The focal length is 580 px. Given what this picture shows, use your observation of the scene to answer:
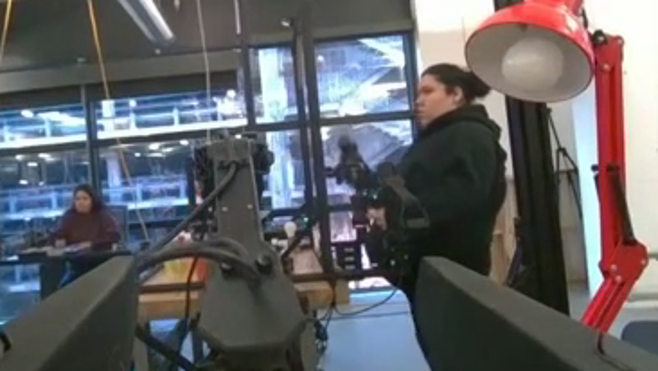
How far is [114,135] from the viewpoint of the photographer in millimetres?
4377

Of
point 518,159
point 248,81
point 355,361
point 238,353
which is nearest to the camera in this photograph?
point 238,353

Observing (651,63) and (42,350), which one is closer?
(42,350)

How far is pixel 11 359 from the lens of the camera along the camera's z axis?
0.199ft

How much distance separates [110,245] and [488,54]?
3.955 m

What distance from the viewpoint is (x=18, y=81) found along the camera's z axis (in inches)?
169.33

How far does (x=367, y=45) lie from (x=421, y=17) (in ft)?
1.468

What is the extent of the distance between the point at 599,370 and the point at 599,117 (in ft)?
2.214

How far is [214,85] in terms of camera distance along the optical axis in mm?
4508

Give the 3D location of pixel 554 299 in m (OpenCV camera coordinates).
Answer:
(0.259, 0.133, 0.730)

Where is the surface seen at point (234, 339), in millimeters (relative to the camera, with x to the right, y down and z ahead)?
(-55, 88, 332)

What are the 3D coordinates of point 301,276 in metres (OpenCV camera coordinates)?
(-0.106, 0.320, 2.078)

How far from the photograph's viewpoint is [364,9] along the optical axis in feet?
15.348

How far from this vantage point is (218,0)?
14.959 ft

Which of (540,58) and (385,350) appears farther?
(385,350)

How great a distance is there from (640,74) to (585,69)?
3.716 meters

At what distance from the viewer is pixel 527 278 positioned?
0.733 meters

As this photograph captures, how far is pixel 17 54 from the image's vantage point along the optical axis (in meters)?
4.303

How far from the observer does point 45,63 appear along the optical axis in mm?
4336

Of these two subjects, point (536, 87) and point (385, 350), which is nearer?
point (536, 87)

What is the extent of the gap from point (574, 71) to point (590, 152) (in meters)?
0.132

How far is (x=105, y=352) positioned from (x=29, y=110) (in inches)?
191.59

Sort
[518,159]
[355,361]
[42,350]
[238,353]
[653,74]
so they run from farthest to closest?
[653,74] > [355,361] > [518,159] > [238,353] > [42,350]
